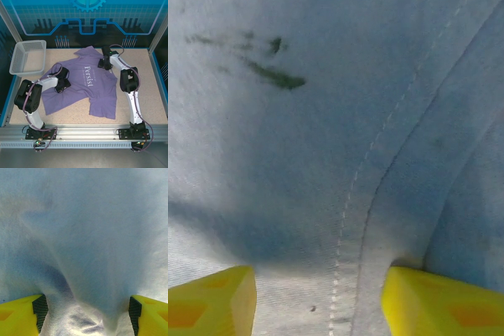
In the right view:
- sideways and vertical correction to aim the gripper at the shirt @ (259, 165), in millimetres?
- left 18 millimeters, then up 31 millimeters
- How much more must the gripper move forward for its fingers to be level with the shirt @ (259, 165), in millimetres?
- roughly 12 millimeters
